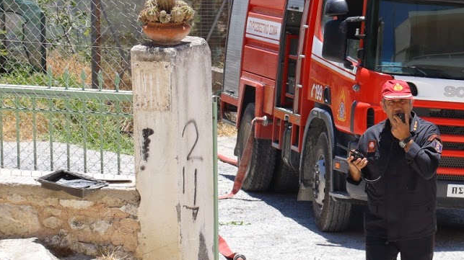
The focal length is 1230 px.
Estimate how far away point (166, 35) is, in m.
8.25
